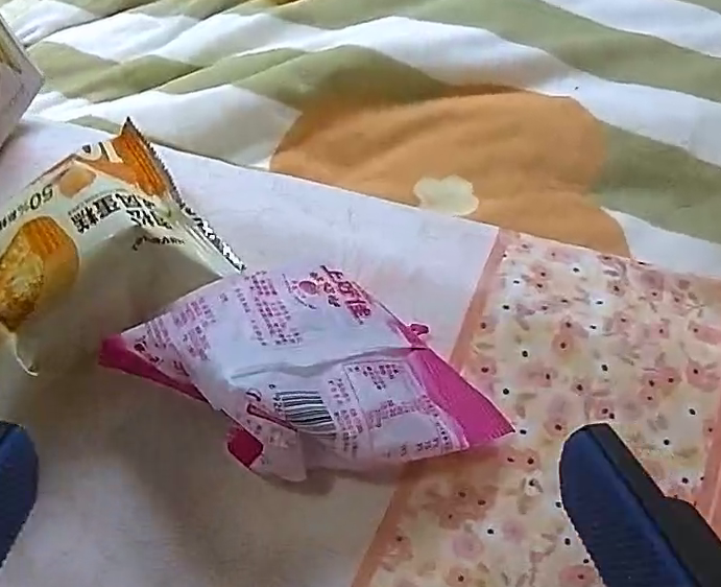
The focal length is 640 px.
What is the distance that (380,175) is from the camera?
489 millimetres

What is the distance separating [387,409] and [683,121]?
42.0cm

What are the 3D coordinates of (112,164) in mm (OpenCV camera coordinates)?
(-100, -52, 242)

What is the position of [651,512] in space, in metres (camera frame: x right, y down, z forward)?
(0.045, 0.034, 0.088)

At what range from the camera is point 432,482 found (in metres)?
0.216

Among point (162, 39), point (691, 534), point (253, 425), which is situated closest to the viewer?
point (691, 534)

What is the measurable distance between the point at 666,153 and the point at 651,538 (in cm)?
45.7

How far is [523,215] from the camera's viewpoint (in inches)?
18.11

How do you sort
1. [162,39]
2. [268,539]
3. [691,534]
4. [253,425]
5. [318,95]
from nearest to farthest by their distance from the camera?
[691,534]
[253,425]
[268,539]
[318,95]
[162,39]

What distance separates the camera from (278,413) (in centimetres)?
18.4

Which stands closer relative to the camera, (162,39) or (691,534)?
(691,534)

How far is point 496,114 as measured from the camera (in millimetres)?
495

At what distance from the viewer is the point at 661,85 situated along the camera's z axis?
493mm

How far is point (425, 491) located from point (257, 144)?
0.366 m

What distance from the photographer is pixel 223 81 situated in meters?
0.532

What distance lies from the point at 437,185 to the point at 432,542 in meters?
0.319

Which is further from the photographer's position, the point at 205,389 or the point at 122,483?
the point at 122,483

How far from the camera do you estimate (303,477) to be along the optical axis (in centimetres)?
20.1

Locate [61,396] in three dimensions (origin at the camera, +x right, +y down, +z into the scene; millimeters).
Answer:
(-120, 43, 237)

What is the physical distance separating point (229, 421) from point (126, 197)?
91 mm

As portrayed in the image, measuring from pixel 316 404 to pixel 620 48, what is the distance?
0.482 meters

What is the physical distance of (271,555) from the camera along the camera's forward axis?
20.9cm

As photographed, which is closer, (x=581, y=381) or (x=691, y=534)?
(x=691, y=534)
